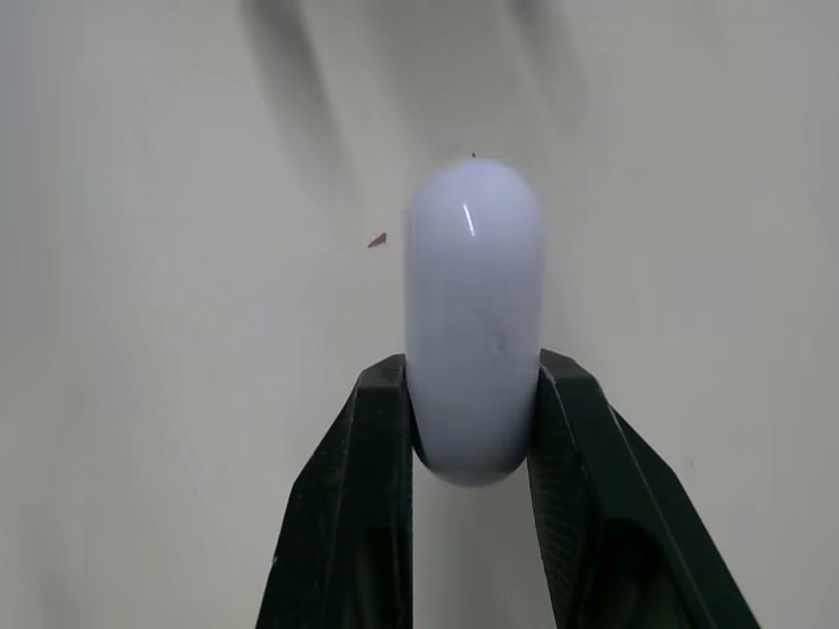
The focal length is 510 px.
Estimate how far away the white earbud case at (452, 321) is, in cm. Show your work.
Actual span: about 2.0 cm
Endpoints: (405, 321), (540, 321)
Span in the image = 540 - 405 = 135 px
Distance = focal length * actual span / span in the image = 510 * 2.0 / 135 = 7.6 cm
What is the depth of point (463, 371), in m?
0.07
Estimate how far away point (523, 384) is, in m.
0.08
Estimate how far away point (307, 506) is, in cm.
6.4
